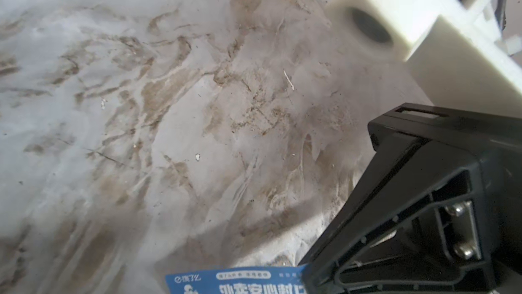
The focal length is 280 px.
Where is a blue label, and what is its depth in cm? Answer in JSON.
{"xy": [243, 283], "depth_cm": 12.6}
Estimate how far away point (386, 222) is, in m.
0.116
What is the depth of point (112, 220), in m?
0.140
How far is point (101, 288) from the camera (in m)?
0.128
